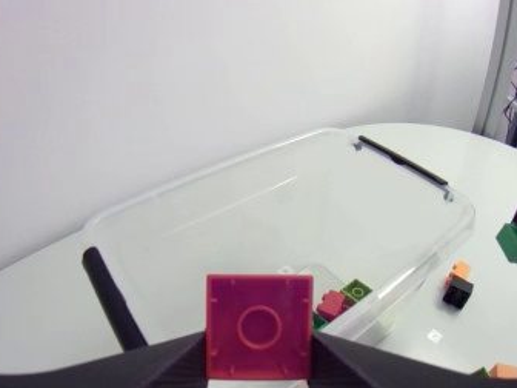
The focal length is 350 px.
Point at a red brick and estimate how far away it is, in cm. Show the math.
Pixel: (260, 325)
Edge pixels: (205, 327), (311, 327)
Apparent span = 311 - 205 = 106 px
Real span ≈ 3.2 cm
Depth = focal length * real span / apparent span = 350 * 3.2 / 106 = 10.6 cm
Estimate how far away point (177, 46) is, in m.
0.464
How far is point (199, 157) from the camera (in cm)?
61.0
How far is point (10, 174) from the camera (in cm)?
41.0
